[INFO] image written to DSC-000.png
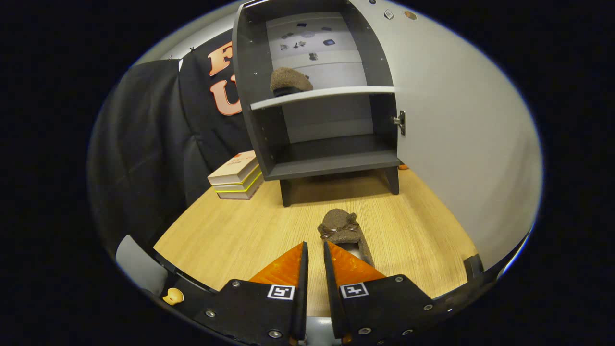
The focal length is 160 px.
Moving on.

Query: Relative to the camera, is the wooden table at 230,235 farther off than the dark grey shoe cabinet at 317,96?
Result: Yes.
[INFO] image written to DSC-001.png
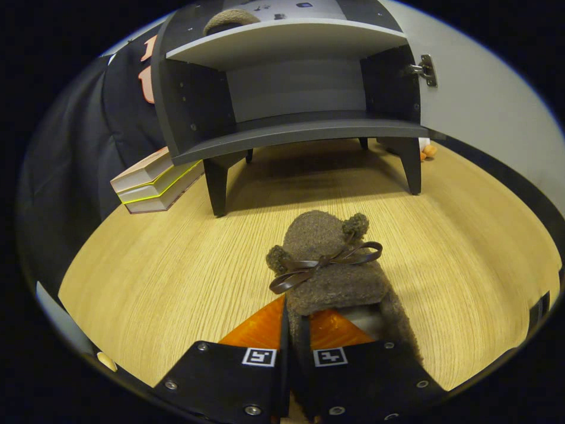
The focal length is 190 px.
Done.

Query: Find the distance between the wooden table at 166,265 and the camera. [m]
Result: 0.216 m.
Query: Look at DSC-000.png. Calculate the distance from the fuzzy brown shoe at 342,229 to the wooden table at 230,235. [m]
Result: 0.297 m.
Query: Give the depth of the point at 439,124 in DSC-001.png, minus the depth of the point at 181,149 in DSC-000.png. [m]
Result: -0.572 m.
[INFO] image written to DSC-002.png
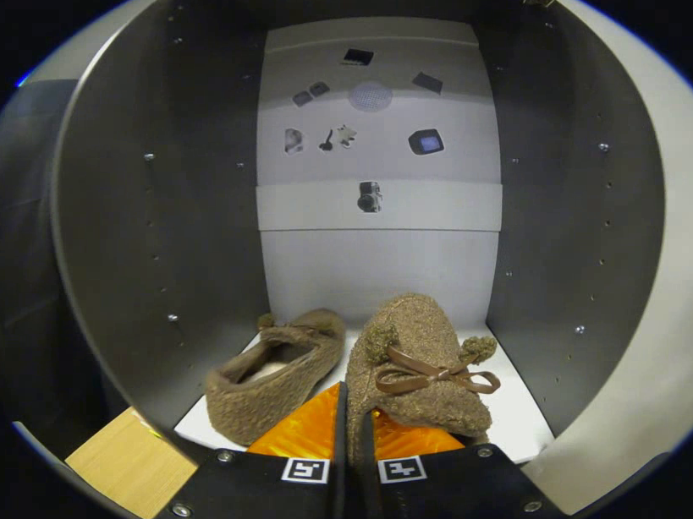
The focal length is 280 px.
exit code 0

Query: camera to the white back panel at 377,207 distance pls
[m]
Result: 0.345 m.
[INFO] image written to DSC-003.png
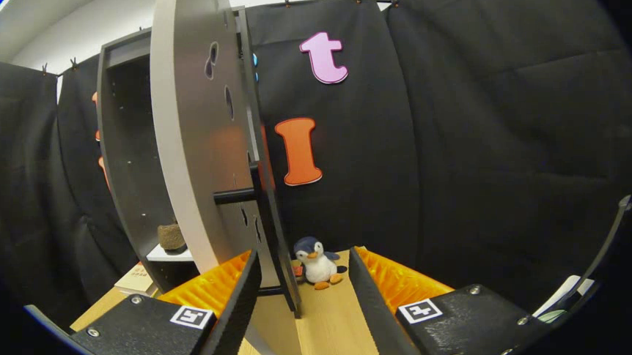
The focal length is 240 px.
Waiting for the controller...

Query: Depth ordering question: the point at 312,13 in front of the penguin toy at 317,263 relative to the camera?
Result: No.
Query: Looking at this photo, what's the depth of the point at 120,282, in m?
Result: 0.550 m.
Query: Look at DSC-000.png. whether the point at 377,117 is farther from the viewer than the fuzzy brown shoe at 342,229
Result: Yes.
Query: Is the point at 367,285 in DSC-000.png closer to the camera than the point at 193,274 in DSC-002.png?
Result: Yes.
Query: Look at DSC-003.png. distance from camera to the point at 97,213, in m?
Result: 0.791 m.
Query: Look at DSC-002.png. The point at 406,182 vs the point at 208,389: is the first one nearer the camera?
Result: No.
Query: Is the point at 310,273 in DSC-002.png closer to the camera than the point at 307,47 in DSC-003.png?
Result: Yes.
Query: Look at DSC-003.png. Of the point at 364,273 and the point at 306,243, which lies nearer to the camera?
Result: The point at 364,273.
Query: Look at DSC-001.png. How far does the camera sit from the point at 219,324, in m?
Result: 0.136 m.
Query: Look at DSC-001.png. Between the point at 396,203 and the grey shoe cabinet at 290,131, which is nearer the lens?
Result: The grey shoe cabinet at 290,131.
